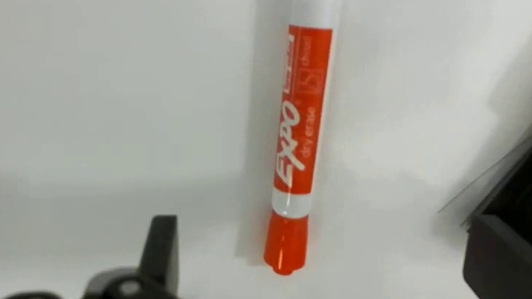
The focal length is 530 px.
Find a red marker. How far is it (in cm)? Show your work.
Location: (303, 108)
Endpoints: (279, 124), (321, 129)
Size in the image = √((321 − 279)² + (129 − 124)²) = 42 px
Actual size ≈ 1.6 cm
Depth = focal length × actual size / size in the image = 530 × 1.6 / 42 = 20.2 cm
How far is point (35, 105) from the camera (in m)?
0.215
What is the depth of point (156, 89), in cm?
21.4
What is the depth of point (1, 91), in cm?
21.3
